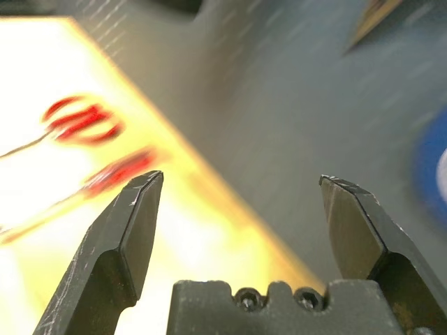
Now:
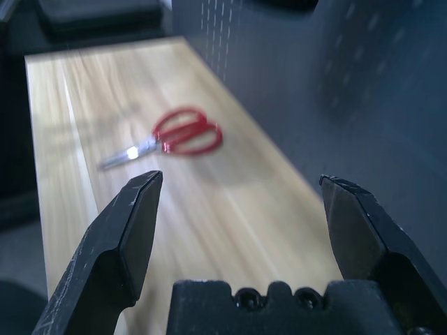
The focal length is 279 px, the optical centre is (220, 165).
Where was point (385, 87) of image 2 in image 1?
[255, 84]
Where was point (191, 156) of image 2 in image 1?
[89, 144]
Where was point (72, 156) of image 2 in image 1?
out of view
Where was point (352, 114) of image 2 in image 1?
[233, 105]
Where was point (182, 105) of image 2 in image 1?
[75, 92]
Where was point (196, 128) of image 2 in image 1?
[92, 116]
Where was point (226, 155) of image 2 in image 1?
[126, 142]
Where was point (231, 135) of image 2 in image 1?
[130, 122]
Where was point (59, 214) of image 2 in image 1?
out of view
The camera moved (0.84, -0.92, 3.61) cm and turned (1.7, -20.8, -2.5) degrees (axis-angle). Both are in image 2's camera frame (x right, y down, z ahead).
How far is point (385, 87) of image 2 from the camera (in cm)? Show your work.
Same point in image 1: (255, 84)
Lens distortion: small
Without the rotation = (255, 84) rotated by (-1.7, 20.8, 2.5) degrees = (371, 88)
Shift in x = 371 - 385 = -14 px
Pixels from centre = 371 - 220 = 151 px
Depth = (focal length × move right - pixels from centre × move ahead) / shift = (279 × 0.84 - 151 × 3.61) / (-14) = (234.36 - 545.11) / (-14) = -310.75 / (-14) = 22.2 cm
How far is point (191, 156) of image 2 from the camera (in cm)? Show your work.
Same point in image 1: (89, 144)
Lens distortion: small
Without the rotation = (89, 144) rotated by (-1.7, 20.8, 2.5) degrees = (200, 151)
Shift in x = 200 - 191 = 9 px, too small to triangulate
Depth ≈ 35.9 cm
